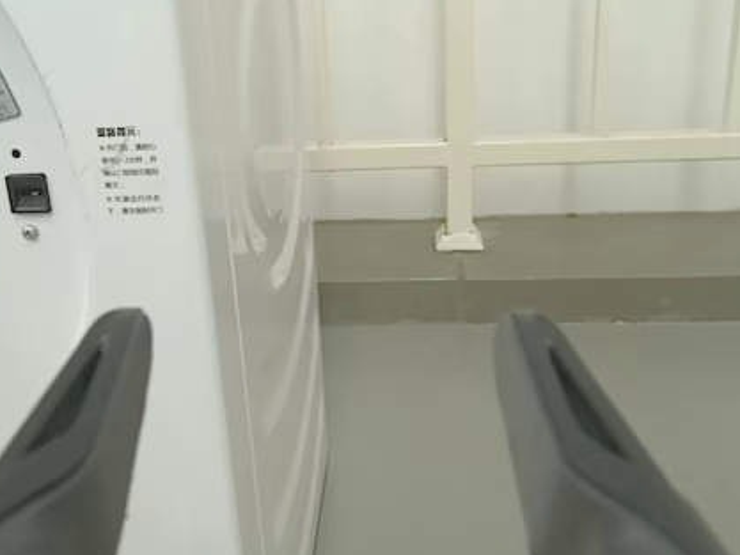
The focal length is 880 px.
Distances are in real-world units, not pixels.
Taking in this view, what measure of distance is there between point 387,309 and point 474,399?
22.5cm

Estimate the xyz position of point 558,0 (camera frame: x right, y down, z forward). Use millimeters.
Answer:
(263, -394, 1221)

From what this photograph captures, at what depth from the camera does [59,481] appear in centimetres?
7.7

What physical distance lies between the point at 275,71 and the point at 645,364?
2.313 ft

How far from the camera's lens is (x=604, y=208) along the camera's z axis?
139.7 centimetres

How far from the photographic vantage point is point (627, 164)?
135.9cm

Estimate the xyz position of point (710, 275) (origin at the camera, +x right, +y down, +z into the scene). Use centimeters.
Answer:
(45.2, -0.7, 121.5)

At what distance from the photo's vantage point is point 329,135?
1.273 m

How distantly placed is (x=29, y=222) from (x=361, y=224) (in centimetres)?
92.2

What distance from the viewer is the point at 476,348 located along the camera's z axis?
1.133m

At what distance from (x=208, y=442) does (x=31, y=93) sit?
20.8 centimetres

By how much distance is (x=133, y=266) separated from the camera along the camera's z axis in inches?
17.07

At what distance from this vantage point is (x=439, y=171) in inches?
51.26

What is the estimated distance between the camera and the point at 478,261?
1.248 meters

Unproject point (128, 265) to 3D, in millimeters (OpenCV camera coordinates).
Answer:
(-124, -7, 434)

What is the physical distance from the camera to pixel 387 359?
112.0 cm

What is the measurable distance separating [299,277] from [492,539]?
0.316 meters

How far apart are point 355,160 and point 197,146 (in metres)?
0.826
